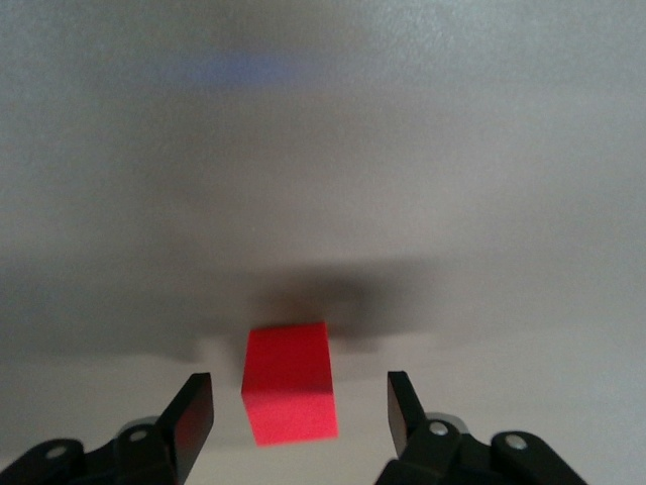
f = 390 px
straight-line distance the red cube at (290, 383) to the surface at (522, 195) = 111 mm
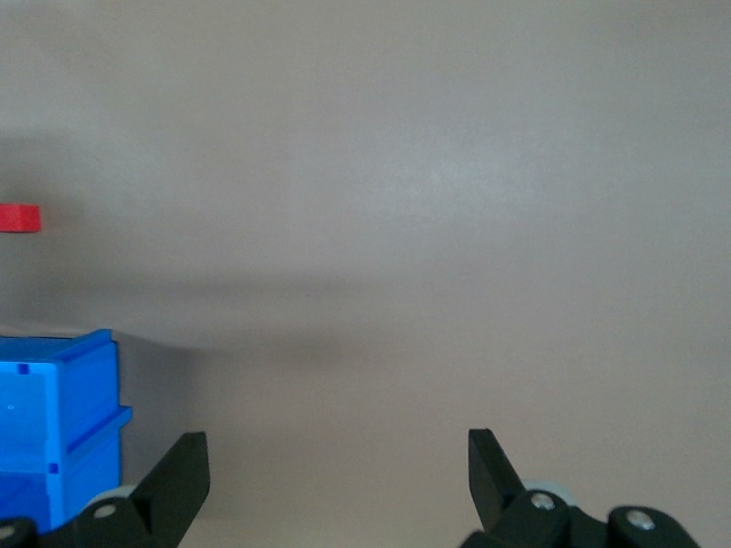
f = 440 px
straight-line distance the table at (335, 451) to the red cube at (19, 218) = 544 mm
